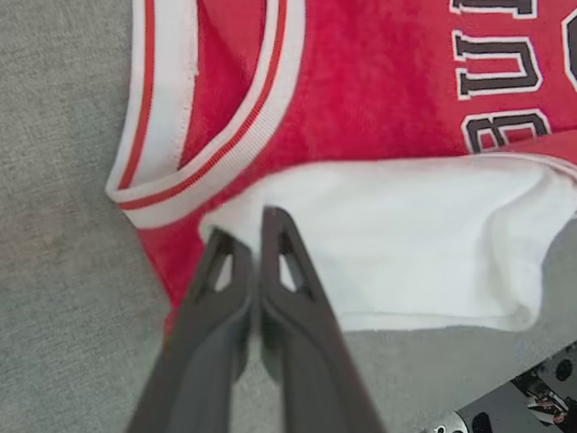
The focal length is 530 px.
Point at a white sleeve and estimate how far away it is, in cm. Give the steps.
Pixel: (428, 229)
Opposite edges: (393, 161), (393, 329)
Size in pixels = 329 - 161 = 168 px
True size ≈ 5.0 cm
Depth = focal length × true size / size in pixels = 530 × 5.0 / 168 = 15.8 cm
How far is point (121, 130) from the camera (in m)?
0.19
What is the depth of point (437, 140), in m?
0.23
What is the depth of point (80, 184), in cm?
18.3
